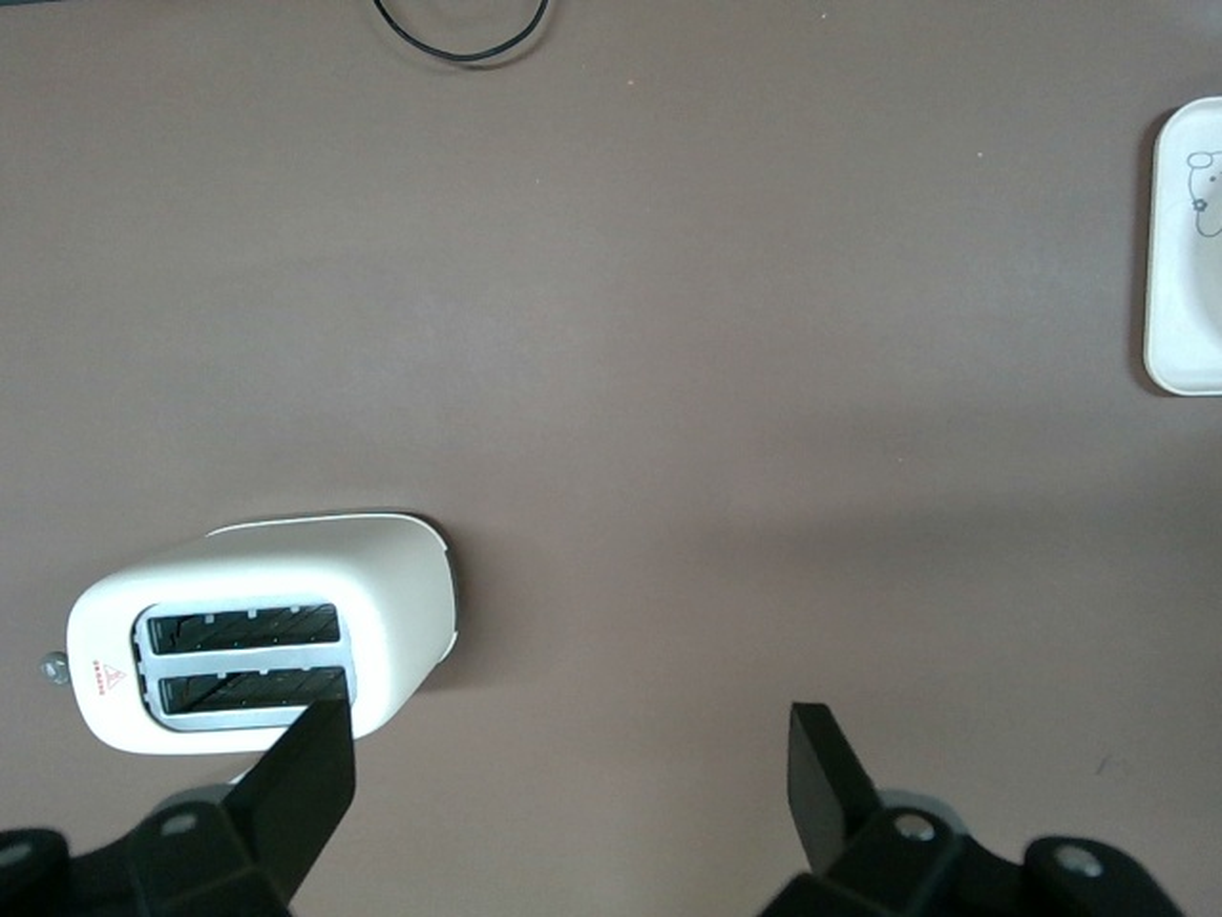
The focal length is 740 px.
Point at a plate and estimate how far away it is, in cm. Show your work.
Position in the image: (1186, 201)
Opposite edges: (1183, 107), (1183, 394)
Size in pixels = 394 - 107 = 287 px
Real size ≈ 21.5 cm
Distance = focal length * real size / size in pixels = 740 * 21.5 / 287 = 55.4 cm
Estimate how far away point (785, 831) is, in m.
0.64
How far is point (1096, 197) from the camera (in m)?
0.57
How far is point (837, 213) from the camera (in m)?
0.58
